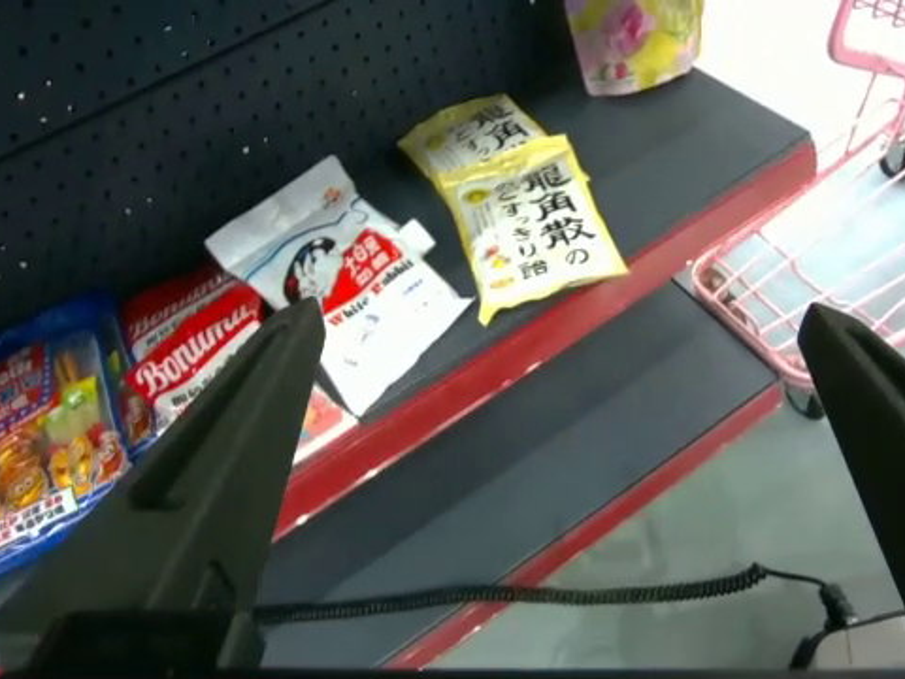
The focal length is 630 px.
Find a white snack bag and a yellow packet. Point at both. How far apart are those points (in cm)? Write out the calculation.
White snack bag: at (313, 246), depth: about 56.2 cm
Yellow packet: at (540, 248), depth: about 55.1 cm
Offset in the image plane: about 20.4 cm
Depth offset = 56.2 - 55.1 = 1.1 cm
Total distance = sqrt(offset in the image plane^2 + depth offset^2) = sqrt(20.4^2 + 1.1^2) = 20.4 cm
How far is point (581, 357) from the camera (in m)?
0.97
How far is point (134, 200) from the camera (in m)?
0.58
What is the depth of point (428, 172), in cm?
64.7
